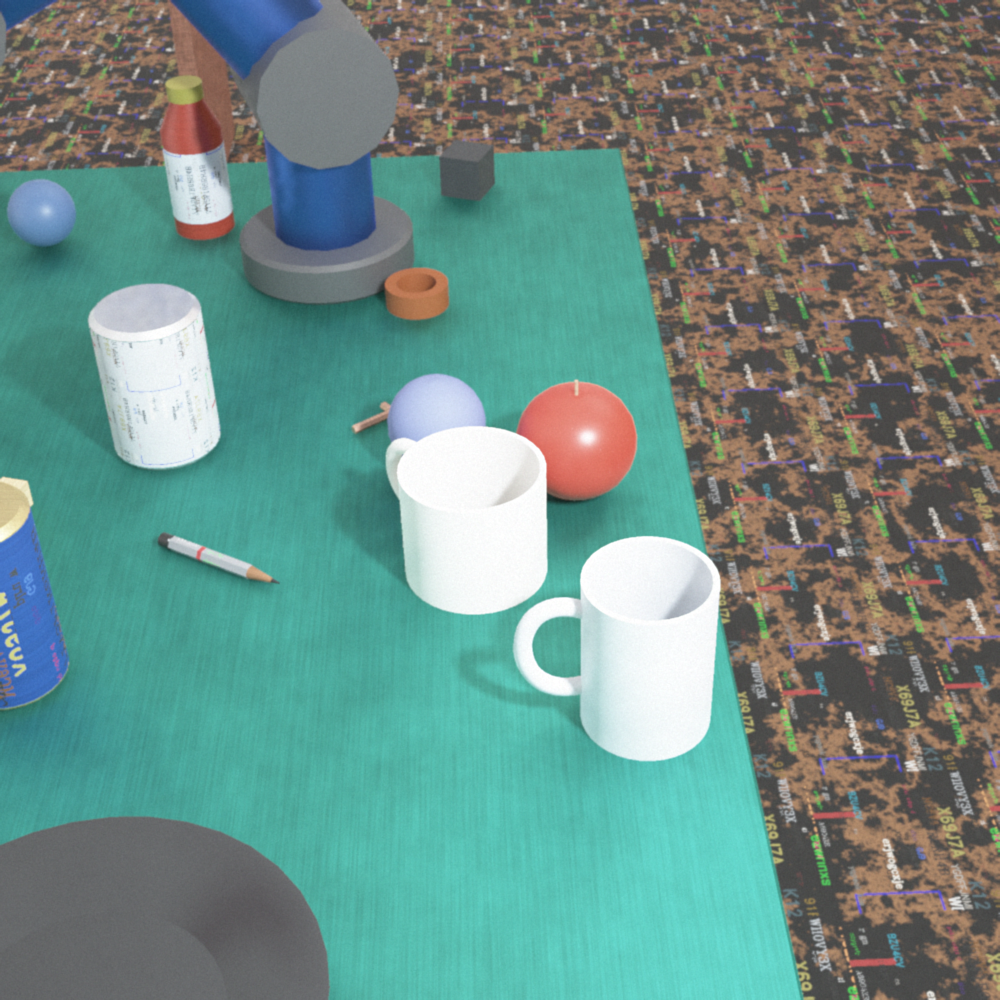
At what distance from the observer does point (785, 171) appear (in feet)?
11.239

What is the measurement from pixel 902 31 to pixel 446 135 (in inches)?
51.24

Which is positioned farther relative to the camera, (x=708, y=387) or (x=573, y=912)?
(x=708, y=387)

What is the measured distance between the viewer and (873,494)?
2.478 m

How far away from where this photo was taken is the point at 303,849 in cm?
81.6

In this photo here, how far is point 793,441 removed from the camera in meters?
2.601

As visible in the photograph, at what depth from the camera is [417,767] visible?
86.1cm

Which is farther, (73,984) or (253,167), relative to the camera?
(253,167)

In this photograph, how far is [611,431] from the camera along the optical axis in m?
1.010

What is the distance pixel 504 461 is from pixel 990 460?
5.703 ft

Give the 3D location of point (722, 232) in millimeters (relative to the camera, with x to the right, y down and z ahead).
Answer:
(452, -544, 3205)

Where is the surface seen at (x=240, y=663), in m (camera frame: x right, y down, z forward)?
(-0.153, 0.097, 0.932)

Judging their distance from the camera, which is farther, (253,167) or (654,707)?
(253,167)

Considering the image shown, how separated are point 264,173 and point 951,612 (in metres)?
1.249

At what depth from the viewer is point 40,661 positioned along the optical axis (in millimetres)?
896

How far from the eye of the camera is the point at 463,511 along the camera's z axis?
91.8 centimetres

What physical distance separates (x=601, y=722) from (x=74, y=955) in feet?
0.969

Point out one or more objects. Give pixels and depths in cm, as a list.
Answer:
- can [155,375]: 104.5 cm
- pencil [212,558]: 100.1 cm
